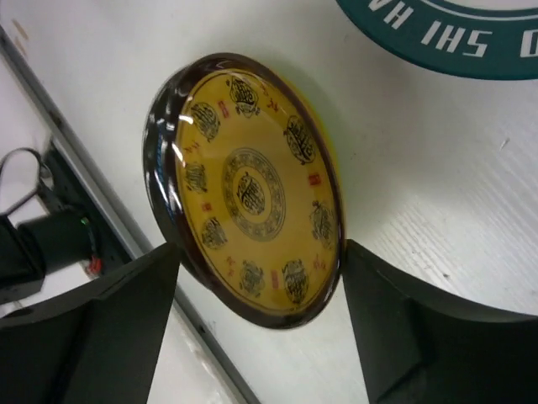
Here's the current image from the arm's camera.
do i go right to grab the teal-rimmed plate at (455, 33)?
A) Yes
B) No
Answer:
A
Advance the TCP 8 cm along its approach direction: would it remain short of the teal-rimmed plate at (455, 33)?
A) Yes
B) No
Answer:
B
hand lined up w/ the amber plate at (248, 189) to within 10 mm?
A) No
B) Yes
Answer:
A
